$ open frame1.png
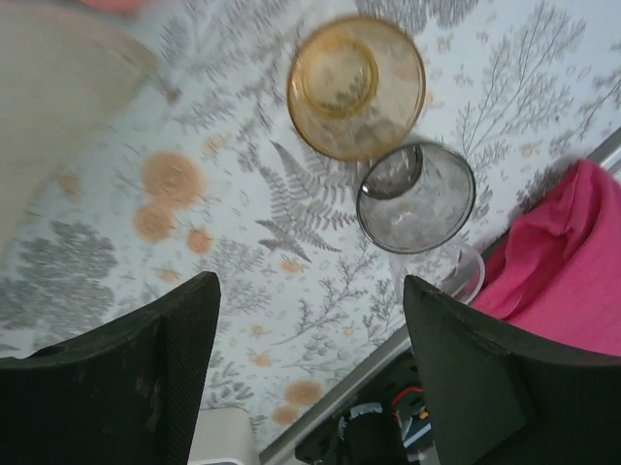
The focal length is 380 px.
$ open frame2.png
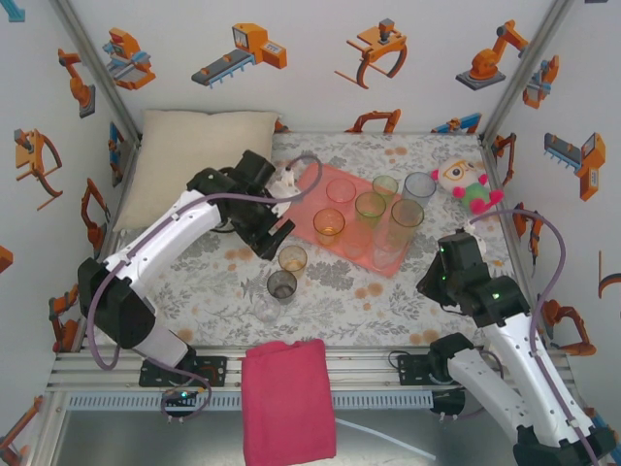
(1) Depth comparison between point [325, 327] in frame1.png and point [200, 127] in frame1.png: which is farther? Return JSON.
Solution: {"estimate": "point [325, 327] in frame1.png"}
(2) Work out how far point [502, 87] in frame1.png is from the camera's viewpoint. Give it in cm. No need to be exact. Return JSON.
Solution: {"estimate_cm": 28}
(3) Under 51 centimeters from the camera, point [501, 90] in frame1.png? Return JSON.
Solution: {"estimate": true}
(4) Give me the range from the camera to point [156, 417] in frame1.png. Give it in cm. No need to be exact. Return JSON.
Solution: {"estimate_cm": 9}
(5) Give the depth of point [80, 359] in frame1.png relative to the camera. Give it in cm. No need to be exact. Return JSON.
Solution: {"estimate_cm": 6}
